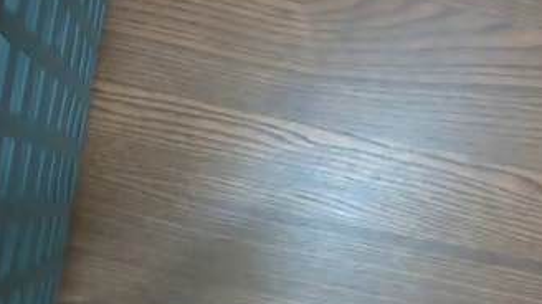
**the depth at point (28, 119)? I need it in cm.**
Maybe 24.1 centimeters.

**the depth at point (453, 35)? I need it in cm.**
Maybe 43.9 centimeters.

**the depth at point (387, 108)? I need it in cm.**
Maybe 43.1 centimeters.

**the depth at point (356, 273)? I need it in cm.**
Maybe 41.7 centimeters.

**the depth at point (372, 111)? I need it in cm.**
Maybe 43.0 centimeters.

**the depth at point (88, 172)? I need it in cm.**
Maybe 41.5 centimeters.

